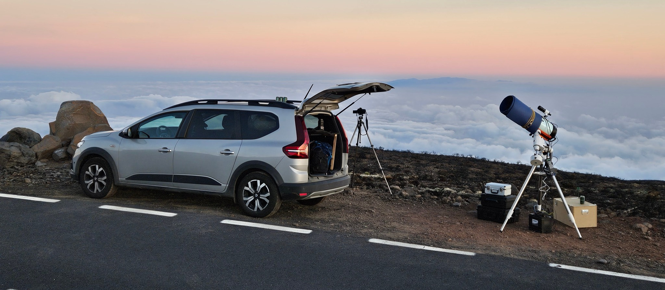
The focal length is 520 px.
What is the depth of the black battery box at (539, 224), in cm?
761.7
